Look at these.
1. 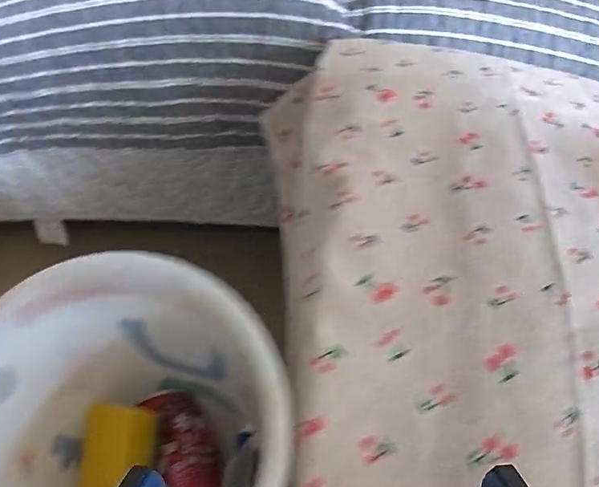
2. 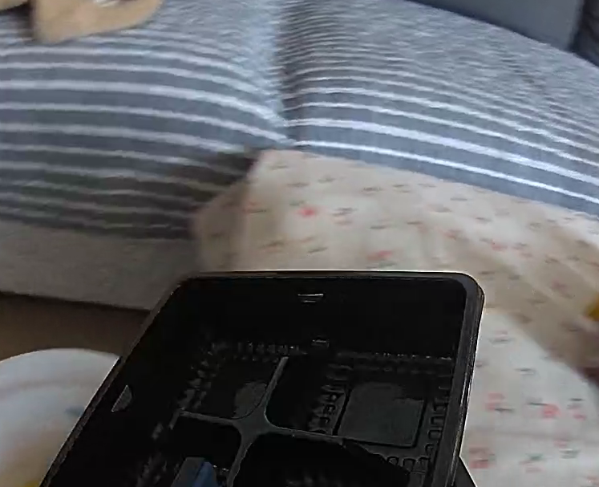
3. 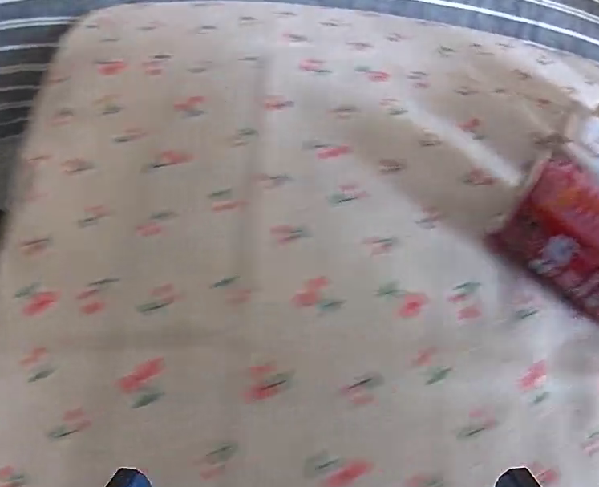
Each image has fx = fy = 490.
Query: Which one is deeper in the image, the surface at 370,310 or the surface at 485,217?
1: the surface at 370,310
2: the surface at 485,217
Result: 2
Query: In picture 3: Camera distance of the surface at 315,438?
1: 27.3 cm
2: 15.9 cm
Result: 2
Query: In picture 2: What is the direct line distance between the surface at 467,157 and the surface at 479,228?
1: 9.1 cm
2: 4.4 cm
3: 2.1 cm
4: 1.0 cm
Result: 1
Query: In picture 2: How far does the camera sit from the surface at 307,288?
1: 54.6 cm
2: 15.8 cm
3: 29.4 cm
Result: 2
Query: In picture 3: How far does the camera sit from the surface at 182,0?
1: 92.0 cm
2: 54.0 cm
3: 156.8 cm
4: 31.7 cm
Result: 4
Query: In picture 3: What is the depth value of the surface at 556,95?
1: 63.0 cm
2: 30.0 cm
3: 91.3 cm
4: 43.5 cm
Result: 2
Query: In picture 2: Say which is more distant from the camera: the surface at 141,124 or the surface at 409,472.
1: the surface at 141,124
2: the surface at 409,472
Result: 1
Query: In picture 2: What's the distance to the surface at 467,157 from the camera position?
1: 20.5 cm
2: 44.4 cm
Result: 2
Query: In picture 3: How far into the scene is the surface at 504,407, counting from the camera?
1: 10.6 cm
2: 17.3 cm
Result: 2
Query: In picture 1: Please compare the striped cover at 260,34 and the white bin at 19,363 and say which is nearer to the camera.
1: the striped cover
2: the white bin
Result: 2
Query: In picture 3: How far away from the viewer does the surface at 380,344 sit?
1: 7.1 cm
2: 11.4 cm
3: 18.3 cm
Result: 3
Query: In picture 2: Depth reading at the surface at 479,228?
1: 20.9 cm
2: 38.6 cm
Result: 2
